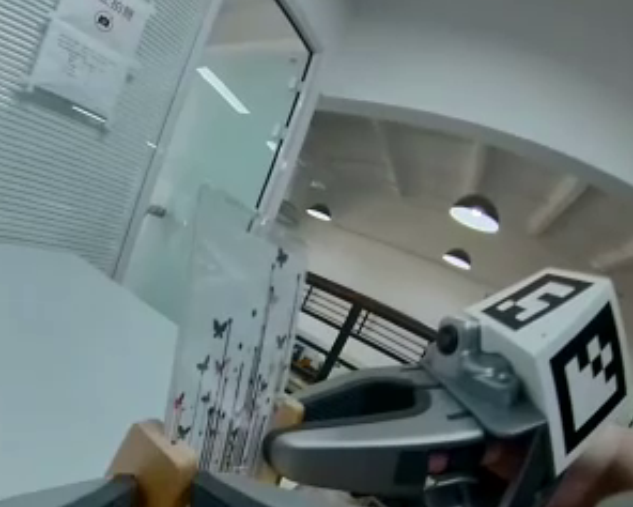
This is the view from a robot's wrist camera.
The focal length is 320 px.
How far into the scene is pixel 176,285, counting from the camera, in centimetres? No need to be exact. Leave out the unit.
218
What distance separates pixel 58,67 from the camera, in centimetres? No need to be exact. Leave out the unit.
75
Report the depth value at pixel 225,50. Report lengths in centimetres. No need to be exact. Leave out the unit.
202
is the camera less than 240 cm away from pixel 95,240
yes
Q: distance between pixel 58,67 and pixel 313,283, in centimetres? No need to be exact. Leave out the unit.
179
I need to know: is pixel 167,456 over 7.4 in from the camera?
no
